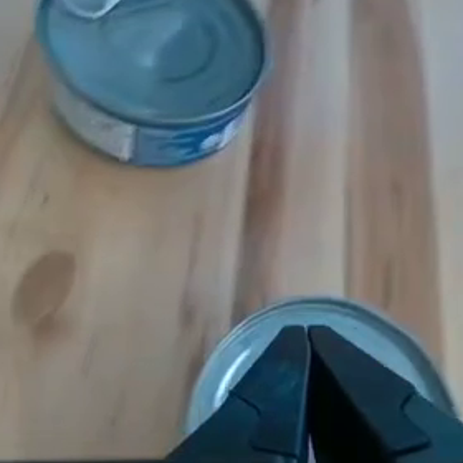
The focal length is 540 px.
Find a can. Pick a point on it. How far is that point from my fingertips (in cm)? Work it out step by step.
Where the fingertips would meet: at (313, 348), depth ~ 10.9 cm
Can: at (149, 30), depth ~ 20.2 cm
Ahead = object depth - fingertip depth = 20.2 - 10.9 = 9.3 cm
Right of the fingertips ~ -5.3 cm
Down from the fingertips ~ -10.4 cm
Total distance = sqrt(ahead**2 + right**2 + down**2) = sqrt(9.3**2 + (-5.3)**2 + (-10.4)**2) = 14.9 cm
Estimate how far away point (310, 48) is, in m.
0.265
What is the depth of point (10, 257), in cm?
18.5
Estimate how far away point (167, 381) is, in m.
0.183
